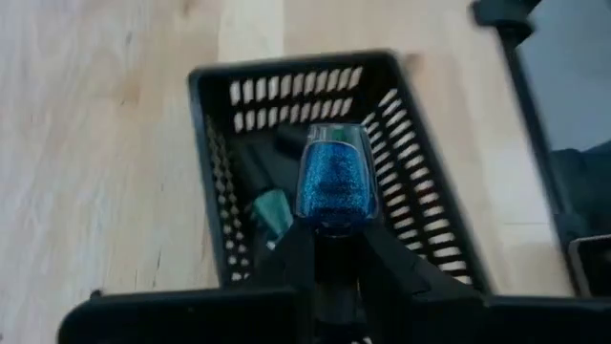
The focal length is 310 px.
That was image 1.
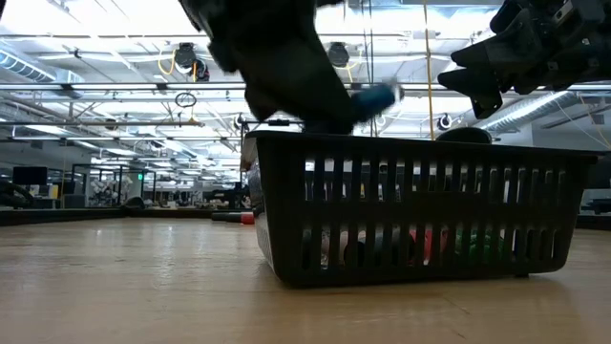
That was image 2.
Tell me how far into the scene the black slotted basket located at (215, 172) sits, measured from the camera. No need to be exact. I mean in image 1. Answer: 14 cm
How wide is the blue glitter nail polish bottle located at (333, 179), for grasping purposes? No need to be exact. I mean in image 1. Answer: 2 cm
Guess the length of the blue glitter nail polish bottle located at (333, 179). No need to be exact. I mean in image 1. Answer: 3 cm
